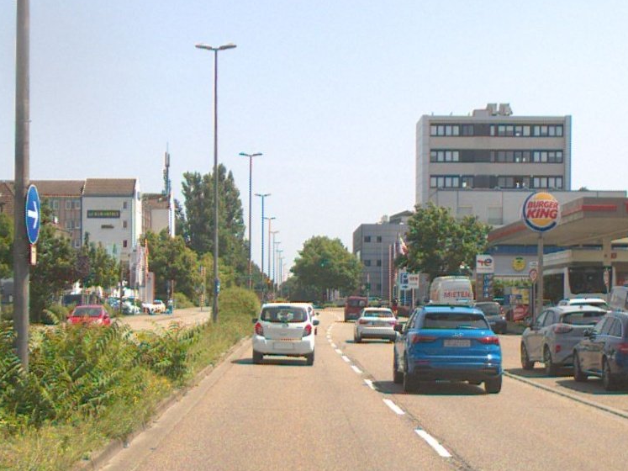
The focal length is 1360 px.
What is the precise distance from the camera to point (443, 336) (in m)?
24.7

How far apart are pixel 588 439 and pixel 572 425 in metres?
2.04

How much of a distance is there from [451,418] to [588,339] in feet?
30.3

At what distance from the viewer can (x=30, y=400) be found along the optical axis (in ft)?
45.5

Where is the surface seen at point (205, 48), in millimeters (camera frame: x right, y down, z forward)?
(-3909, -6418, 49294)

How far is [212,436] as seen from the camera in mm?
16248

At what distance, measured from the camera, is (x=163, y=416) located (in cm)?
1861

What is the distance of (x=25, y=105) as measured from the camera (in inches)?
559

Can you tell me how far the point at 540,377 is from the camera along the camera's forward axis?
102 feet

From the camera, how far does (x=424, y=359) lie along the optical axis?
24668 millimetres

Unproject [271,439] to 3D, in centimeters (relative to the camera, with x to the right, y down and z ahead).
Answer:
(-51, 231, 1604)

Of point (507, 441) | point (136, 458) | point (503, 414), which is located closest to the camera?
point (136, 458)

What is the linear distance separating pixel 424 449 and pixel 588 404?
29.9 feet

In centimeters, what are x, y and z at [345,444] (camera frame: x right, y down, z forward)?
(37, 230, 1559)

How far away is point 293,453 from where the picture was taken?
1458cm

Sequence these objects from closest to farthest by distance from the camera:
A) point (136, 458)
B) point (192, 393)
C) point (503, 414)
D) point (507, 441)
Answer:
point (136, 458), point (507, 441), point (503, 414), point (192, 393)

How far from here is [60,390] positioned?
13791mm

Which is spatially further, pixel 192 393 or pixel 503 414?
pixel 192 393

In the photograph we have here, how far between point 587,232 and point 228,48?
107ft

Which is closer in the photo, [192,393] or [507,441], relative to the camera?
[507,441]

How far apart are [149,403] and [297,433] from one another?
189cm

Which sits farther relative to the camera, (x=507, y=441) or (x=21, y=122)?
(x=507, y=441)

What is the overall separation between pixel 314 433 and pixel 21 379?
436 cm
